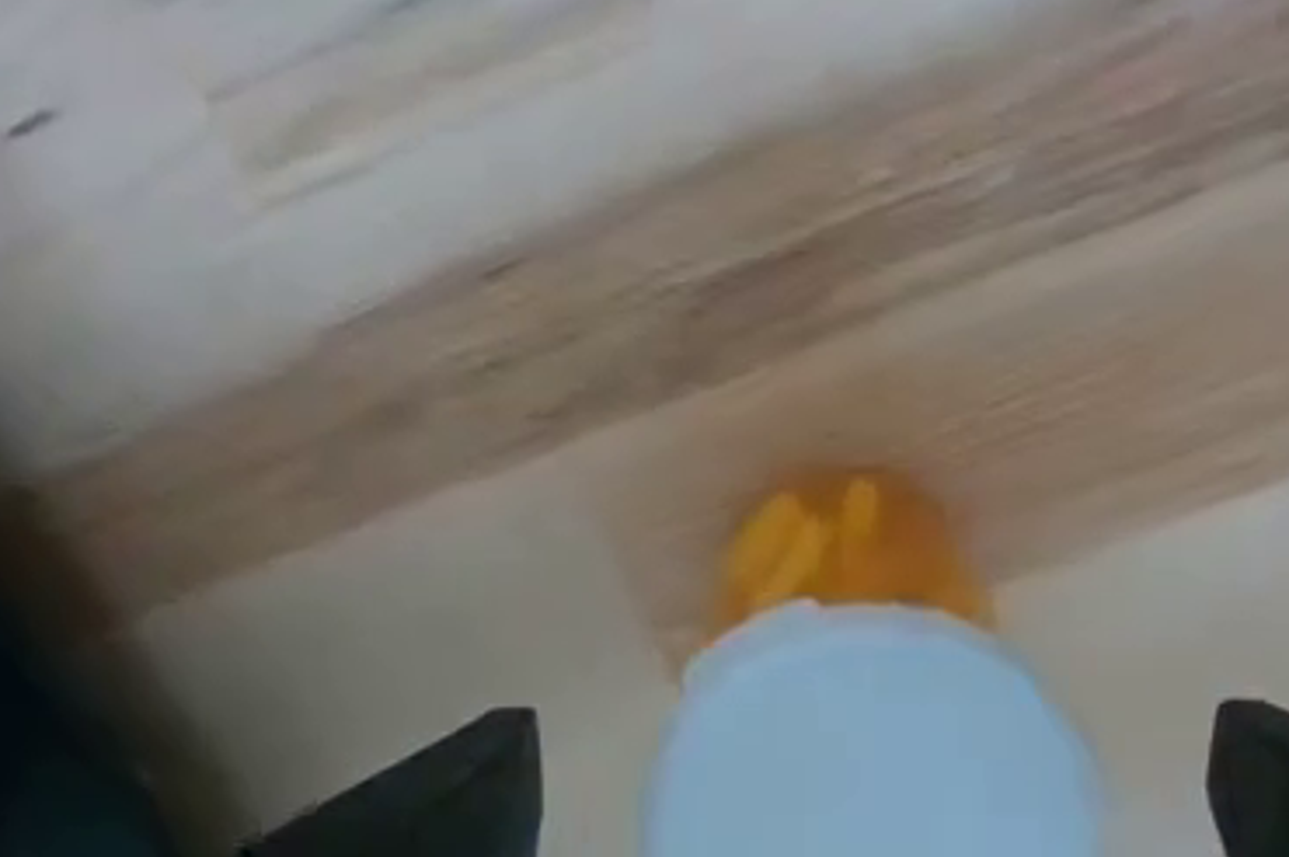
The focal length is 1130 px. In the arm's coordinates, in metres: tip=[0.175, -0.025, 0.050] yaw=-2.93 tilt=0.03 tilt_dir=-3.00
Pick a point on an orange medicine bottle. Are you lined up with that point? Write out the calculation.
Orange medicine bottle: pixel (865, 809)
Going straight down, the gripper lands at: (878, 758)
Error right in the picture ≈ -0.002 m
Error up in the picture ≈ 0.001 m
Picture right, in the arm's axes = (cos(yaw), sin(yaw)) = (cos(-2.93), sin(-2.93)) = (-0.978, -0.210)
Picture up, in the arm's axes = (-sin(yaw), cos(yaw)) = (0.210, -0.978)
Move = error right × picture right + error up × picture up = -0.002 × (-0.978, -0.210) + 0.001 × (0.210, -0.978) = (0.002, -0.001) m
Goal = tip + move = (0.175, -0.025) + (0.002, -0.001) = (0.177, -0.026) m
Distance to move = √(0.002² + (-0.001)²) = 0.002 m
Lined up (within 0.02 m)? 0.002 < 0.02, so yes
